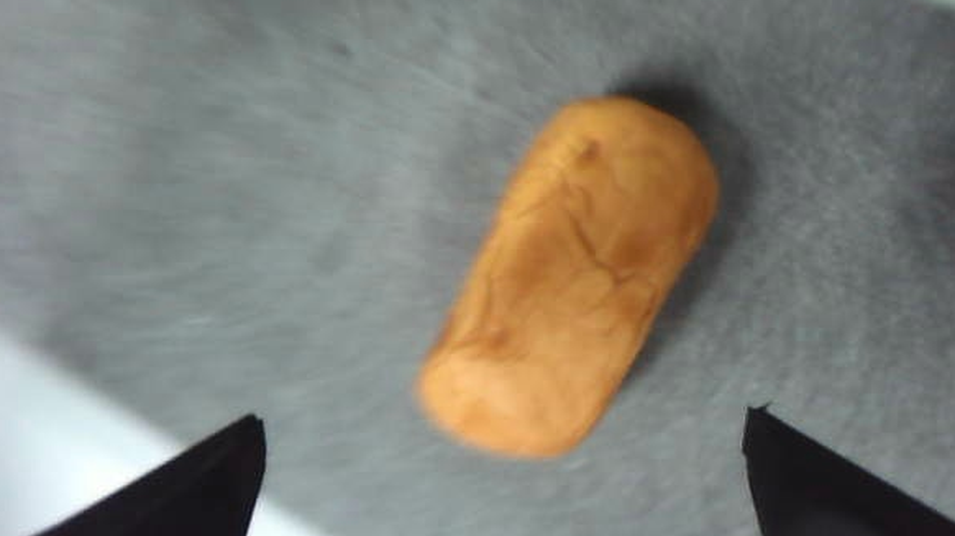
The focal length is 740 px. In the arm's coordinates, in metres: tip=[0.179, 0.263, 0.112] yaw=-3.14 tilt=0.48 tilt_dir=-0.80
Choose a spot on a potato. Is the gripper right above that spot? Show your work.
Potato: pixel (571, 279)
Going straight down, the gripper lands at: (574, 386)
Gap right in the image ≈ 0.000 m
Gap up in the image ≈ 0.024 m
Image right, in the arm's axes = (cos(yaw), sin(yaw)) = (cos(-3.14), sin(-3.14)) = (-1.000, -0.002)
Image up, in the arm's axes = (-sin(yaw), cos(yaw)) = (0.002, -1.000)
Move = gap right * image right + gap up * image up = 0.000 * (-1.000, -0.002) + 0.024 * (0.002, -1.000) = (0.000, -0.024) m
Goal = tip + move = (0.179, 0.263) + (0.000, -0.024) = (0.179, 0.239) m
Distance to move = sqrt(0.000^2 + (-0.024)^2) = 0.024 m
Lined up (within 0.02 m)? 0.024 >= 0.02, so no
